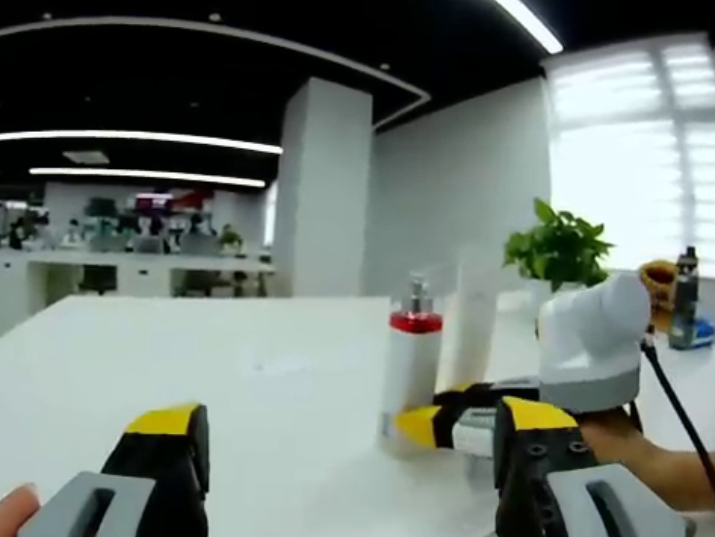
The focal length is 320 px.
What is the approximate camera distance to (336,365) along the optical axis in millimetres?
481

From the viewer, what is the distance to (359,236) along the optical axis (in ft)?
9.951

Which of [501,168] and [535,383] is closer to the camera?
[535,383]

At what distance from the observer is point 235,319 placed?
700mm

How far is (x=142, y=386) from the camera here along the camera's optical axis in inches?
12.02

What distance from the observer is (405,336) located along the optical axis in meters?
0.248

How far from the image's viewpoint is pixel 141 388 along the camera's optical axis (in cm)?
30.0

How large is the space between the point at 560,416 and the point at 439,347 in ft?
0.560

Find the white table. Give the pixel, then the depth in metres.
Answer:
(147,378), 0.328 metres

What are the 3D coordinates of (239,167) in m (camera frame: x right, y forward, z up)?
(-1.925, 4.822, 1.657)

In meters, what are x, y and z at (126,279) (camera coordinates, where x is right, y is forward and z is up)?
(-1.538, 1.736, -0.081)

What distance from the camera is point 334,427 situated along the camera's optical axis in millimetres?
298

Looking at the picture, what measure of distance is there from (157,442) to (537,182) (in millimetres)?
2739

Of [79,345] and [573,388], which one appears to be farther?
[79,345]

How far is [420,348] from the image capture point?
0.246m

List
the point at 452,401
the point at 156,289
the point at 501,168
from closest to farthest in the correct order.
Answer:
the point at 452,401
the point at 156,289
the point at 501,168

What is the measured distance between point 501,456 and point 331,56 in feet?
9.754

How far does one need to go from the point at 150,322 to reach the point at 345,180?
8.366 ft
